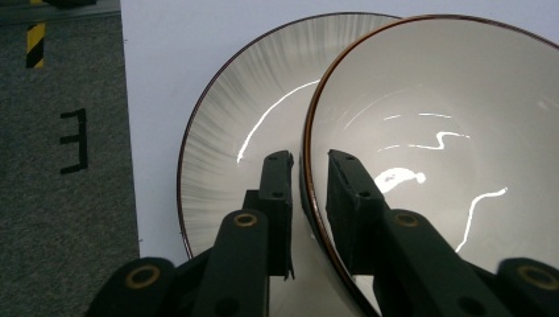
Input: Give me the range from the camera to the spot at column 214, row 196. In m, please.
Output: Roughly 0.131 metres.
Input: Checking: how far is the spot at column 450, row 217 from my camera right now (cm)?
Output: It's 13.8 centimetres away.
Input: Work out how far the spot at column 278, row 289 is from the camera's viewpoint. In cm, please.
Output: 12.1 centimetres, roughly.
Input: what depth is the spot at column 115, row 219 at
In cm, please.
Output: Maybe 77.2 centimetres.
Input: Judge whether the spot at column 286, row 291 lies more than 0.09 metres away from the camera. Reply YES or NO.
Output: YES
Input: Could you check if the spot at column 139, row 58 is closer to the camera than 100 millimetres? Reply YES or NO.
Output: NO
